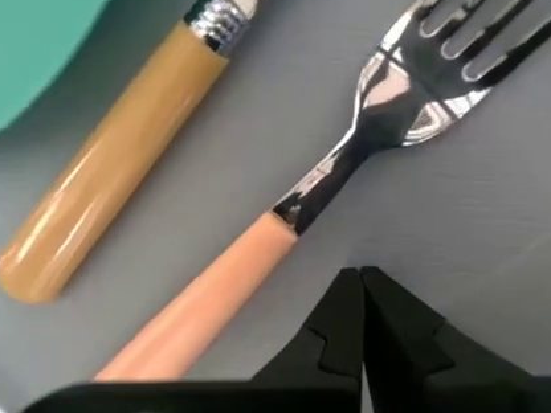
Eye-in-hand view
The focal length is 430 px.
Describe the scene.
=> A shiny metal fork with a peach-coloured handle lies diagonally on a grey surface. To its left is a glossy tan handle with a ridged silver collar, and part of a green, curved-edged object shows in the top left corner. Black gripper fingers are visible at the bottom.
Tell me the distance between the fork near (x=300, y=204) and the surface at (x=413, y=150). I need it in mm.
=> 30 mm
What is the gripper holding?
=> Nothing, as far as can be seen.
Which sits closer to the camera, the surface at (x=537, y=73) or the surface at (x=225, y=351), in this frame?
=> The surface at (x=537, y=73)
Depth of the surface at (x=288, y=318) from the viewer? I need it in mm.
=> 120 mm
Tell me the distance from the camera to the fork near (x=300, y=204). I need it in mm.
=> 103 mm
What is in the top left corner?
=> Part of a green object with a curved edge.
